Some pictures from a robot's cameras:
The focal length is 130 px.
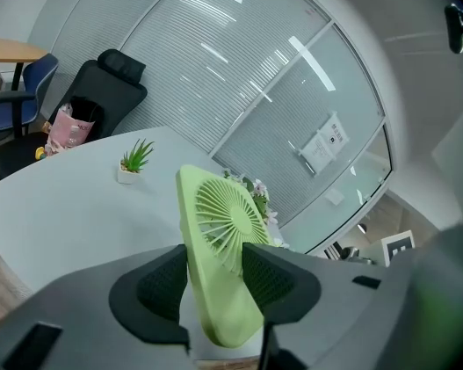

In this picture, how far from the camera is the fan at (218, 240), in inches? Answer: 4.0
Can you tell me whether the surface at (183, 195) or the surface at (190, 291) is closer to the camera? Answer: surface at (183, 195)
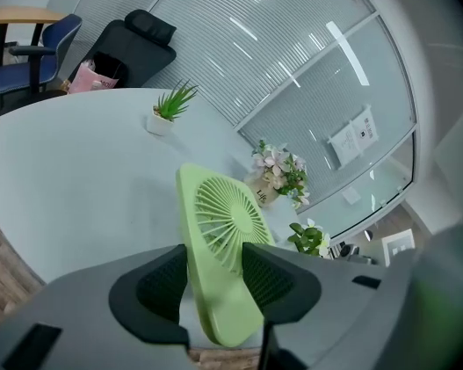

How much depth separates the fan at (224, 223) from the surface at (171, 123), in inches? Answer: 5.0
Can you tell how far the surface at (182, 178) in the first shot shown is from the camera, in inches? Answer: 4.2
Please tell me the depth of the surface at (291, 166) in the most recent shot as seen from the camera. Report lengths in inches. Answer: 13.2
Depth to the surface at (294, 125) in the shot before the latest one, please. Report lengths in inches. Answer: 37.5
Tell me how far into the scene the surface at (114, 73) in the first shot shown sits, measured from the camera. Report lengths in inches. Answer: 19.4
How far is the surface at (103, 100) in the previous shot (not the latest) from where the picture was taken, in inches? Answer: 19.2
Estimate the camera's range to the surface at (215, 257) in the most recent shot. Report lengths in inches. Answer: 3.6
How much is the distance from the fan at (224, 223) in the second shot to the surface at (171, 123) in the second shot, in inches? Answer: 9.3
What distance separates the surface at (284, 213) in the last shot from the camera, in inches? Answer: 24.9
